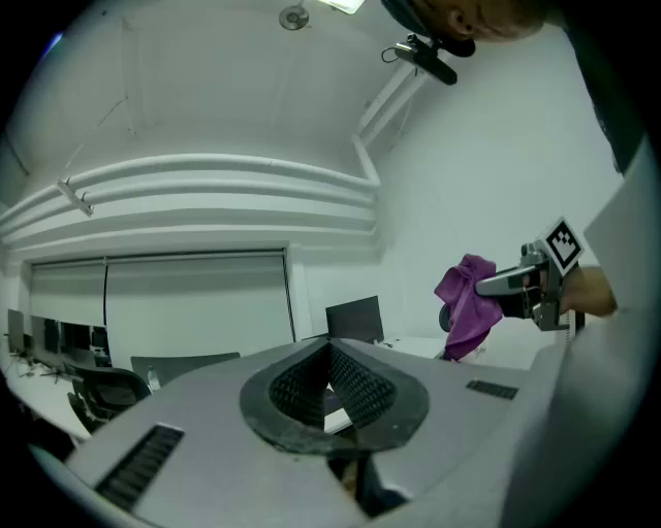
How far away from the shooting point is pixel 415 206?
1.336m

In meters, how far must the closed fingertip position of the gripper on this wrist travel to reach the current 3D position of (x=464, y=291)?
0.252

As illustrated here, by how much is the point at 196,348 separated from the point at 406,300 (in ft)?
6.169

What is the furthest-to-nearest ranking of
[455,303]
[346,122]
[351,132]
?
1. [346,122]
2. [351,132]
3. [455,303]

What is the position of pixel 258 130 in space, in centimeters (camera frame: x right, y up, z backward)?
(-81.1, 153.4, -138.5)

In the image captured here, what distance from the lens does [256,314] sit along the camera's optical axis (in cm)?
117.3

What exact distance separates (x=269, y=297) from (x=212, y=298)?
0.462m

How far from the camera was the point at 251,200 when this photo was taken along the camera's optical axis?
1087 millimetres

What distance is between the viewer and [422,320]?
127.8cm

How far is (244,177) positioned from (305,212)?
0.606 m

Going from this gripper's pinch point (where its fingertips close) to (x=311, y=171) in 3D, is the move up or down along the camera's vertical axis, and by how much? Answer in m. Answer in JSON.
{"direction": "up", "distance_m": 0.605}

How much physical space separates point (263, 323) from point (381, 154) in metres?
2.233

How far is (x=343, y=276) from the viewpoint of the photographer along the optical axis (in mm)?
1413

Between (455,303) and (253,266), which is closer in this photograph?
(455,303)

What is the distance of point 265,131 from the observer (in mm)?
1425

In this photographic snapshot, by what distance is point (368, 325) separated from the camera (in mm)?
1199

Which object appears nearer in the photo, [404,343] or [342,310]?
[342,310]

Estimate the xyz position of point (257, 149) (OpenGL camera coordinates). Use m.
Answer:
(-0.739, 1.184, -1.320)

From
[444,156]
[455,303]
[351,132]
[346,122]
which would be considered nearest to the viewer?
[455,303]

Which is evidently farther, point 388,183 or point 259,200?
point 388,183

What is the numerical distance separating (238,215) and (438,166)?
1756 millimetres

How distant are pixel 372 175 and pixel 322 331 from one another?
1.318 m

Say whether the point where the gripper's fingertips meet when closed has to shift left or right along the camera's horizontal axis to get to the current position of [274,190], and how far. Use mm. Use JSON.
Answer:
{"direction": "left", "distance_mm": 365}

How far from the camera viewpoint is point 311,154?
64.63 inches

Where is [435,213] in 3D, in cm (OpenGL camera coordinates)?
(92.8, 43.0, -117.7)

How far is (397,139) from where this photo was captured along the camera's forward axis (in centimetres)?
142.6

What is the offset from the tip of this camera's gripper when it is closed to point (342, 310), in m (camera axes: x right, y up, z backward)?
(0.084, -0.282, -0.945)
